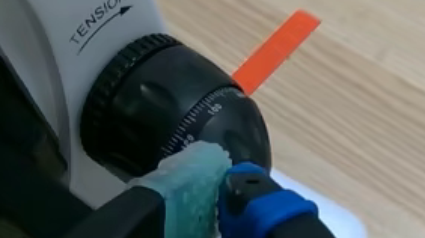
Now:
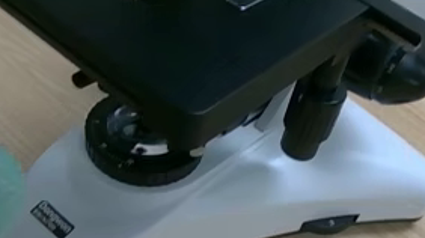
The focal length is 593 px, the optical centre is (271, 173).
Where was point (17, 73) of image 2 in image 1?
out of view
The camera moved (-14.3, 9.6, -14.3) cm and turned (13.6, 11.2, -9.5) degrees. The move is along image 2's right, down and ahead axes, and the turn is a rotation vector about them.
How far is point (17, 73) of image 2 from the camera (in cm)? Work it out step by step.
In image 1: out of view, so can't triangulate
Depth by eye: about 44.3 cm
